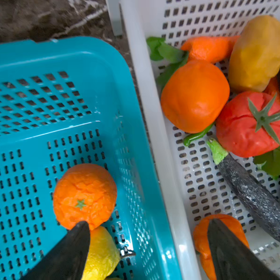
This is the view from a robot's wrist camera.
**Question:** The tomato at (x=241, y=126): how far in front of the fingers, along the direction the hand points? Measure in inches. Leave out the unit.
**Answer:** 4.1

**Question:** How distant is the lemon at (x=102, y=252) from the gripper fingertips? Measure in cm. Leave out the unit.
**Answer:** 11.0

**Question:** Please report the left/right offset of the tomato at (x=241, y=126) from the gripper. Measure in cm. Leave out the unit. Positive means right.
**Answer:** +10.8

